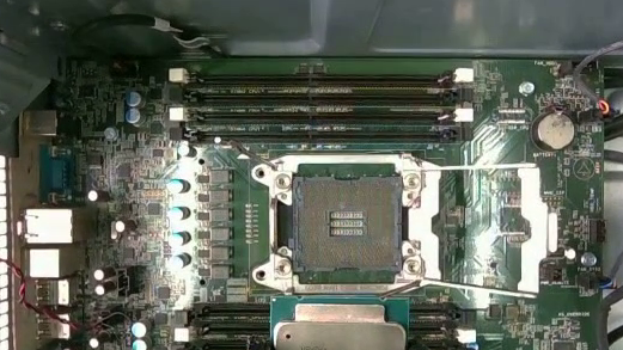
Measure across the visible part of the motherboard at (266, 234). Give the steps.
Actual size ≈ 30.3 cm
Endpoints: (25, 231), (602, 239)
Apparent size = √((602 - 25)² + (239 - 231)²) = 577 px
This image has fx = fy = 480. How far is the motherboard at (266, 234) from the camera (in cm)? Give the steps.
Distance from the camera = focal length × actual size / apparent size = 480 × 30.3 / 577 = 25.2 cm
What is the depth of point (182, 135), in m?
0.243
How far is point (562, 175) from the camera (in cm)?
26.2
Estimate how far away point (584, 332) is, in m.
0.263
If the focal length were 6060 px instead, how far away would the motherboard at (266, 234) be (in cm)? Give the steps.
Distance from the camera = focal length × actual size / apparent size = 6060 × 30.3 / 577 = 318.2 cm
